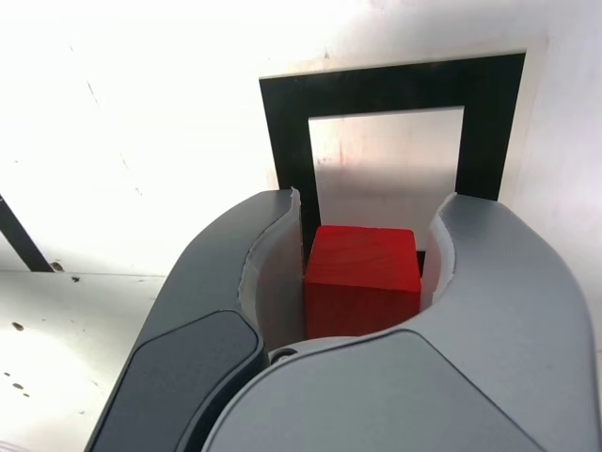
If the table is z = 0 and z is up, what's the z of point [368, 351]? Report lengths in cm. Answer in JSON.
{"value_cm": 11.1}

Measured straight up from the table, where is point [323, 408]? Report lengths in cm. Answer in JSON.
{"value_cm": 12.2}

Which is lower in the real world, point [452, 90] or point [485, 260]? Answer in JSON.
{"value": "point [452, 90]"}

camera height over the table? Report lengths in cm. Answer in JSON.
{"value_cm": 15.0}

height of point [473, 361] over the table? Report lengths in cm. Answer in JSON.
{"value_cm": 11.1}

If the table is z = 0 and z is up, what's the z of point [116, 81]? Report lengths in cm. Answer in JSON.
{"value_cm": 0.0}

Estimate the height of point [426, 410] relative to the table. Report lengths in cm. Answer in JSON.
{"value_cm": 12.0}

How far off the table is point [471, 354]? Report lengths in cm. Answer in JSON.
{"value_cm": 11.0}

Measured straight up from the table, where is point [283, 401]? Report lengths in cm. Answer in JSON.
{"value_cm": 12.1}

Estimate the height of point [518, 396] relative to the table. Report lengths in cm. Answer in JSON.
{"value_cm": 11.6}

